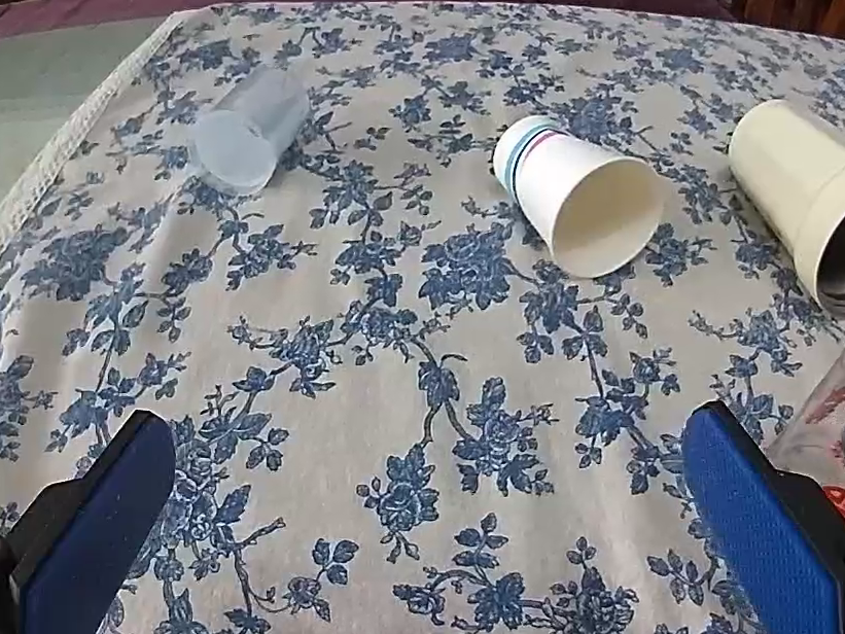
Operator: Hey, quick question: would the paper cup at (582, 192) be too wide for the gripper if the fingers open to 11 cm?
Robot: no
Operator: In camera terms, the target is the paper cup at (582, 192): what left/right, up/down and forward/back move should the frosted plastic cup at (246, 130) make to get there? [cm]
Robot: right: 18.8 cm, then down: 4.4 cm, then back: 6.8 cm
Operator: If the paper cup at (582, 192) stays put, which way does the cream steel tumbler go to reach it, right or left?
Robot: left
